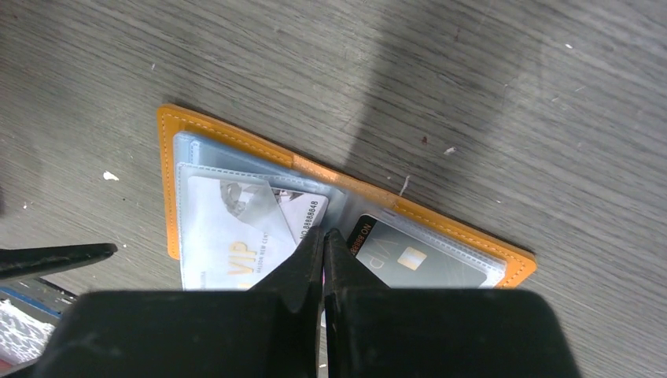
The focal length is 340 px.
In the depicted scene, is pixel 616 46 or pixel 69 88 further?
pixel 69 88

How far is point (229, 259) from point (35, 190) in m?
0.153

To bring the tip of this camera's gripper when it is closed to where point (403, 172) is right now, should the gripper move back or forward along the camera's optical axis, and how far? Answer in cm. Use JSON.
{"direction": "back", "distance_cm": 2.5}

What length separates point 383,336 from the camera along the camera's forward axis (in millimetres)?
31

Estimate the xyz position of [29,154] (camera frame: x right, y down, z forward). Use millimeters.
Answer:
(-170, -22, 190)

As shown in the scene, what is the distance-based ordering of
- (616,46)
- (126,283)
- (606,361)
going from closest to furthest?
1. (616,46)
2. (606,361)
3. (126,283)

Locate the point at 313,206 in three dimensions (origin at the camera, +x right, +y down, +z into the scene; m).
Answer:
(-0.006, 0.005, 0.137)

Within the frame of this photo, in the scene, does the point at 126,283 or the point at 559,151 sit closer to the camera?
the point at 559,151

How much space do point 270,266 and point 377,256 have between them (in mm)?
51

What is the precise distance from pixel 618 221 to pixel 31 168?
11.22 inches

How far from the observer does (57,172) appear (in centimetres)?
19.3

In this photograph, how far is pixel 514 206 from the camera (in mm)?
119

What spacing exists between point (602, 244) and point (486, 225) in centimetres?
3.8

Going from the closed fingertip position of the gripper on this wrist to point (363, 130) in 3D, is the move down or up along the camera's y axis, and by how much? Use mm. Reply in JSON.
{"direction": "up", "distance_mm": 40}

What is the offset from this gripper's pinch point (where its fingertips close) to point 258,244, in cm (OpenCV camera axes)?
(-2.9, 0.5, 0.3)

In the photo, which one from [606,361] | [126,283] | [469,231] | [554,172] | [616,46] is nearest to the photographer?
[616,46]

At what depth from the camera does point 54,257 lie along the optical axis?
123mm

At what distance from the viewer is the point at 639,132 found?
93 millimetres

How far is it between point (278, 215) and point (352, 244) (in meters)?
0.033

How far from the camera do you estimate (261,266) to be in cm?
16.0

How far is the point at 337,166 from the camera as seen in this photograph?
0.431 feet

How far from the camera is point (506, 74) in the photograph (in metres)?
0.094

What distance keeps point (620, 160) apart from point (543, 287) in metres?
0.061

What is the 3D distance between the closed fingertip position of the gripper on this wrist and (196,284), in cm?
7.5

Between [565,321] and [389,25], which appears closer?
[389,25]

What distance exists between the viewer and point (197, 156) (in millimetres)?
137

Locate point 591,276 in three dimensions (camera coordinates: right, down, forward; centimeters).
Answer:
(9.9, 3.2, 12.7)
